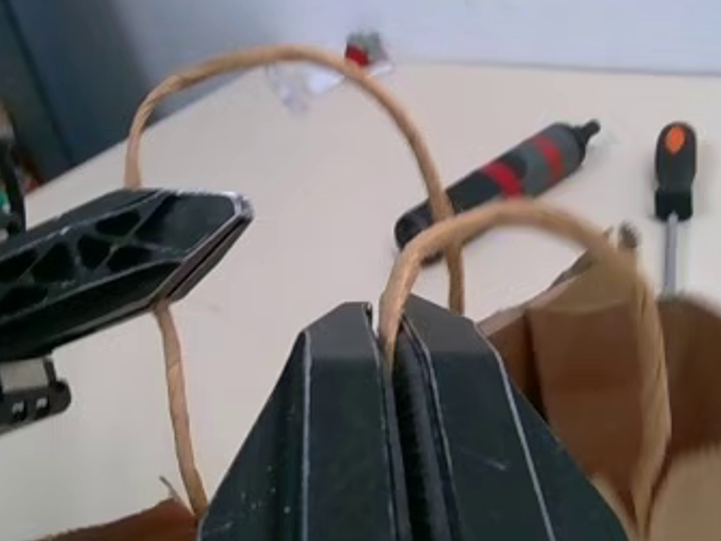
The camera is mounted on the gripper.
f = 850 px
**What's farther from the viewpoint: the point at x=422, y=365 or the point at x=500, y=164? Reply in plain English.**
Of the point at x=422, y=365 and the point at x=500, y=164, the one with the larger depth is the point at x=500, y=164.

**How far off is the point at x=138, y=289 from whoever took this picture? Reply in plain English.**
The z-distance from the camera to the point at x=138, y=289 is 21.2cm.

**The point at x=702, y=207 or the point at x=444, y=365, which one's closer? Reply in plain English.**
In this photo, of the point at x=444, y=365 and the point at x=702, y=207, the one closer to the camera is the point at x=444, y=365.

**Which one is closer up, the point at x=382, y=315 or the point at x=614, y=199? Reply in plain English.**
Looking at the point at x=382, y=315 and the point at x=614, y=199, the camera sits closer to the point at x=382, y=315.

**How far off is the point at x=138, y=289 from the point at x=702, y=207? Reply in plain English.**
The distance of the point at x=702, y=207 from the point at x=138, y=289 is about 39.6cm.

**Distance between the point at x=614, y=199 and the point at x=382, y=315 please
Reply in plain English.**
The straight-line distance between the point at x=614, y=199 and the point at x=382, y=315 is 48.4cm.

